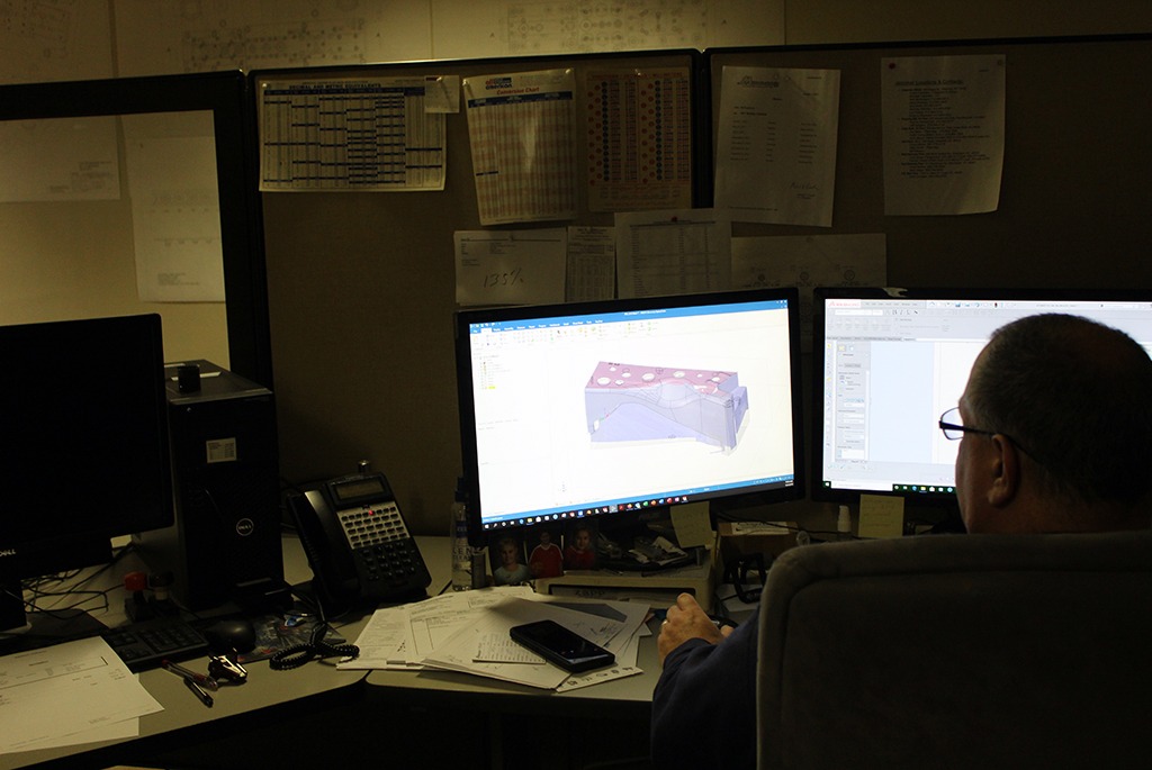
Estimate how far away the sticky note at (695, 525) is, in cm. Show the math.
Edges: (692, 503), (692, 548)
Physical size across the line of sight ~ 7.5 cm
Apparent size = 548 - 503 = 45 px
Focal length ~ 1080 px
Distance from the camera = focal length * physical size / apparent size = 1080 * 7.5 / 45 = 180.0 cm
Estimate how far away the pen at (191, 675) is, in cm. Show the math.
Edges: (163, 662), (219, 687)
Physical size across the line of sight ~ 8.6 cm
Apparent size = sqrt((219 - 163)**2 + (687 - 662)**2) = 61 px
Distance from the camera = focal length * physical size / apparent size = 1080 * 8.6 / 61 = 152.3 cm
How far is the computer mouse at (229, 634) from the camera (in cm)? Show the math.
Edges: (204, 636), (256, 636)
Physical size across the line of sight ~ 7.7 cm
Apparent size = 256 - 204 = 52 px
Distance from the camera = focal length * physical size / apparent size = 1080 * 7.7 / 52 = 159.9 cm
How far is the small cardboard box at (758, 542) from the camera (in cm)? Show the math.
Edges: (718, 544), (798, 544)
Physical size across the line of sight ~ 14.0 cm
Apparent size = 798 - 718 = 80 px
Distance from the camera = focal length * physical size / apparent size = 1080 * 14.0 / 80 = 189.0 cm
